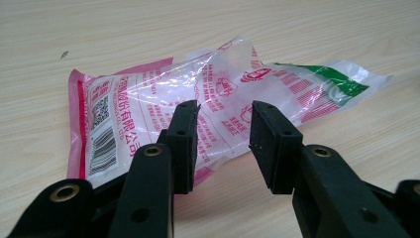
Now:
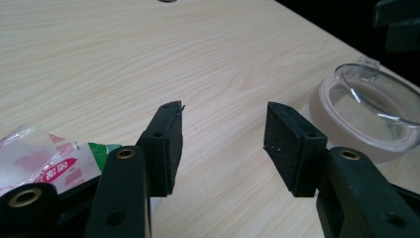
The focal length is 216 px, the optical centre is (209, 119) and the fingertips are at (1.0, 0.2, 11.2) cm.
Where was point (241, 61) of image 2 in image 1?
[377, 32]
